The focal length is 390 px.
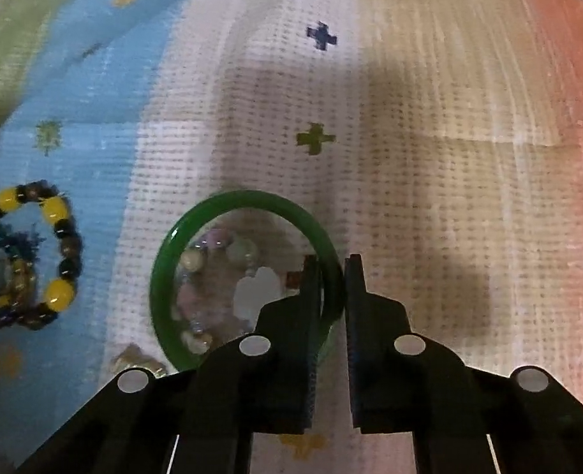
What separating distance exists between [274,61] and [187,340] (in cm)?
12.8

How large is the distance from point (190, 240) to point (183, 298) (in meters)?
0.02

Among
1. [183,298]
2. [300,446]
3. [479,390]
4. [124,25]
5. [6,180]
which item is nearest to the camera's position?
[479,390]

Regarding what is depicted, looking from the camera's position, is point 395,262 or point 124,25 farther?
point 124,25

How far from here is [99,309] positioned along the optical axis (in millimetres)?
150

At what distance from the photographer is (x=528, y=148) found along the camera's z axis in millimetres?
149

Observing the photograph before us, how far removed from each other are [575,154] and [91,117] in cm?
24.0

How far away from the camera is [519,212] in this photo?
0.14 meters

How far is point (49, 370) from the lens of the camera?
0.479ft

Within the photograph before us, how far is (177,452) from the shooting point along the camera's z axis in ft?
0.18

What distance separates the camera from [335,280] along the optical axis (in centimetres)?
12.2

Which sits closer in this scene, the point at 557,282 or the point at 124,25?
the point at 557,282

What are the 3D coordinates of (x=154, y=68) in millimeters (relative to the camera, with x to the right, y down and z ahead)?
(-72, -83, 179)

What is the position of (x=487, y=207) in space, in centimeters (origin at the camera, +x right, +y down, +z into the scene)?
(7.8, -1.0, 14.4)

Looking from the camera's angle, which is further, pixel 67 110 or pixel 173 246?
pixel 67 110

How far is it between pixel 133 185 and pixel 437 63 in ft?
0.50

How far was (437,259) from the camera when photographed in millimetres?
140

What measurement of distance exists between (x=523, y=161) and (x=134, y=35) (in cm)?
21.4

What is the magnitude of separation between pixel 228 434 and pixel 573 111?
200mm

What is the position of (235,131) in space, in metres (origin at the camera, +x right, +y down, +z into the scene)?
(-0.025, -0.045, 0.164)

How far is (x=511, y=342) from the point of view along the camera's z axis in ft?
0.42

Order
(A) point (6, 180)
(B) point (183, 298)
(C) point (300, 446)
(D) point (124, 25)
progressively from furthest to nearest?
(D) point (124, 25) → (A) point (6, 180) → (B) point (183, 298) → (C) point (300, 446)

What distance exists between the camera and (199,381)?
0.239ft
